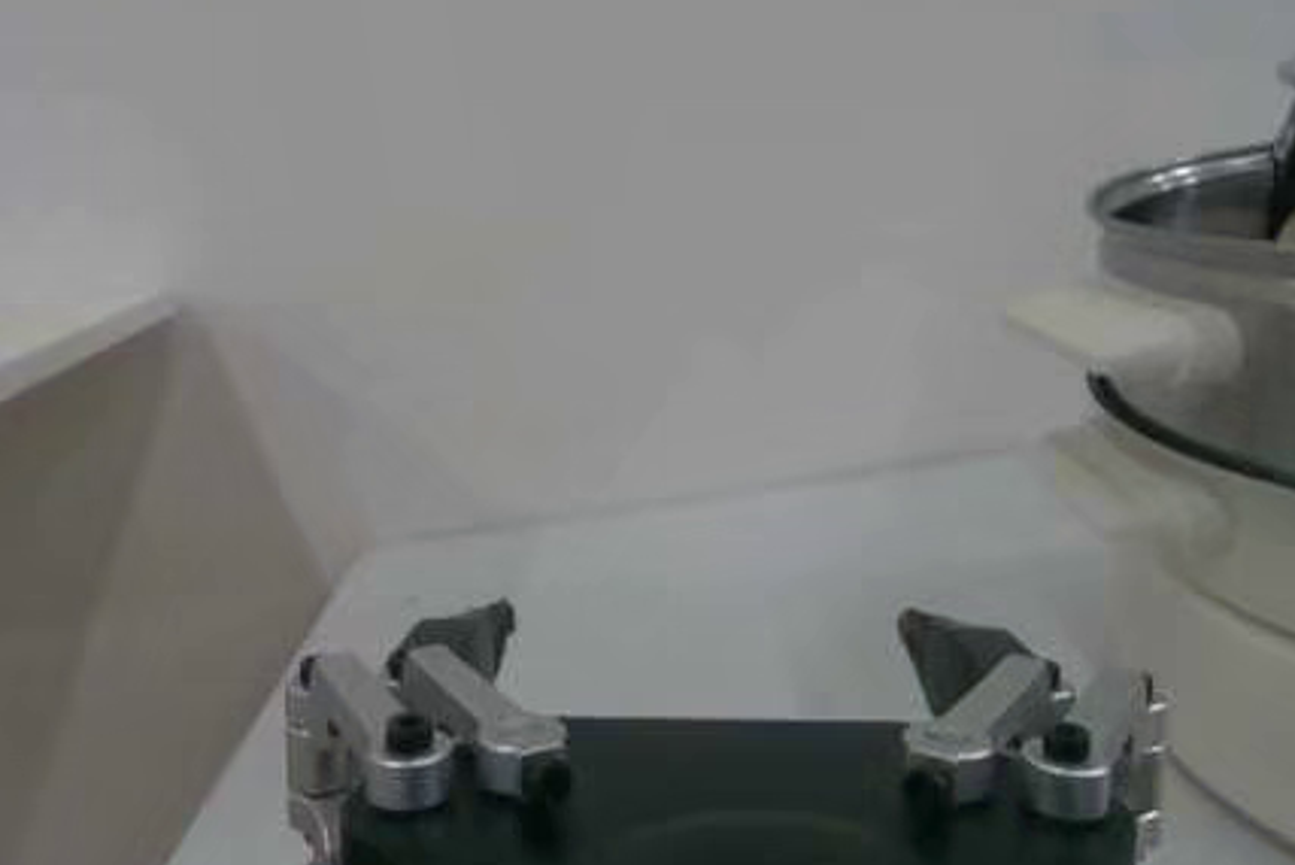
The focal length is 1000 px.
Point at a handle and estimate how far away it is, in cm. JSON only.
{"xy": [1141, 338], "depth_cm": 31.7}
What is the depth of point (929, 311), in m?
0.672
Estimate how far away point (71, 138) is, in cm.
62.8
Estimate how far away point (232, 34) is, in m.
0.611
